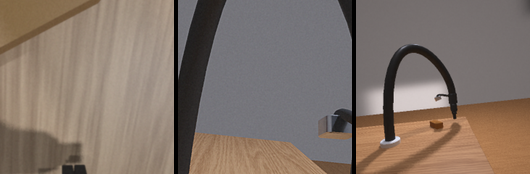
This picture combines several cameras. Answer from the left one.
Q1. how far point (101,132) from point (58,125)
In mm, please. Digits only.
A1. 36

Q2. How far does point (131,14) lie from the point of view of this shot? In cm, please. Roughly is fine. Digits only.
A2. 15

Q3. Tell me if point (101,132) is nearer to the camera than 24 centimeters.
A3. yep

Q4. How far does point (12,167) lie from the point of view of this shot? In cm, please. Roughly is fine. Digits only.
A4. 16

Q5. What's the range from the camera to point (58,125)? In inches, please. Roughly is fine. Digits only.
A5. 6

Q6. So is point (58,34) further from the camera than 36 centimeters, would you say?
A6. nope

